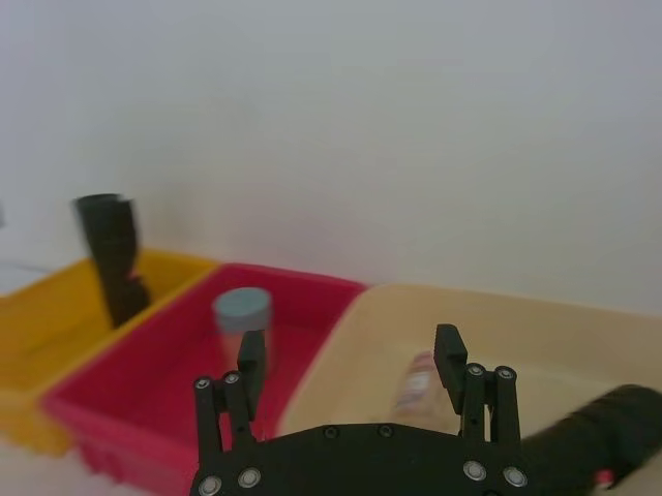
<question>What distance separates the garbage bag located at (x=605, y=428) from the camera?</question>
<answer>About 318 mm.</answer>
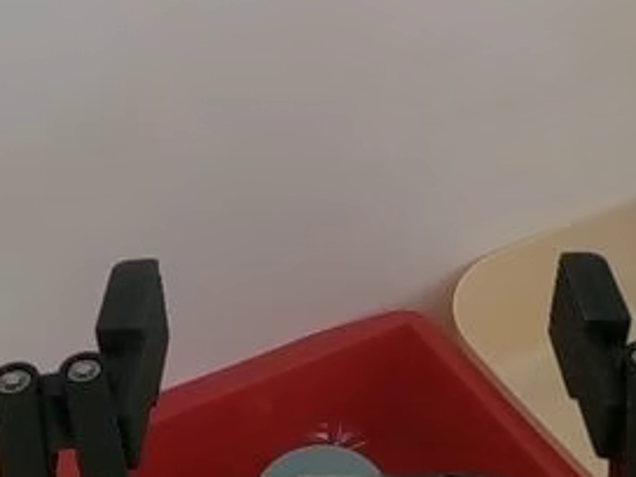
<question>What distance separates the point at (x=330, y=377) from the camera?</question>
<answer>About 444 mm.</answer>
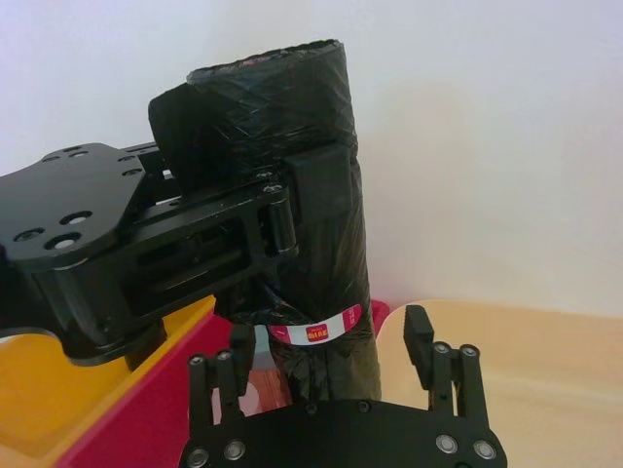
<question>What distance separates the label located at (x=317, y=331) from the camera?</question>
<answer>About 137 mm.</answer>
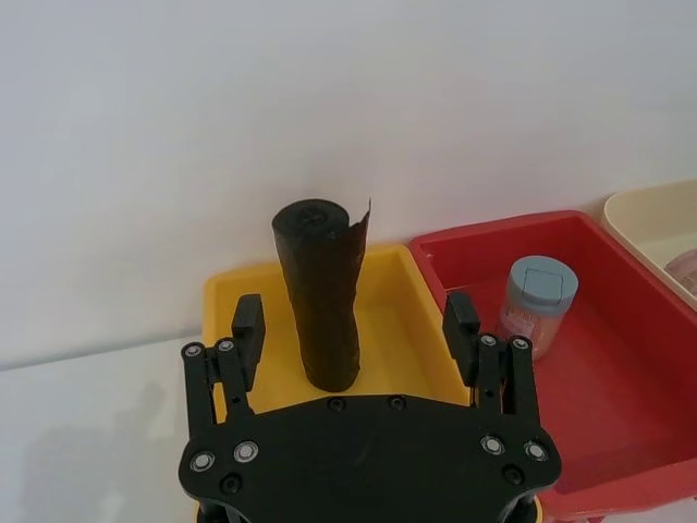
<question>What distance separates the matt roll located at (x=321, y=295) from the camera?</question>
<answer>About 281 mm.</answer>
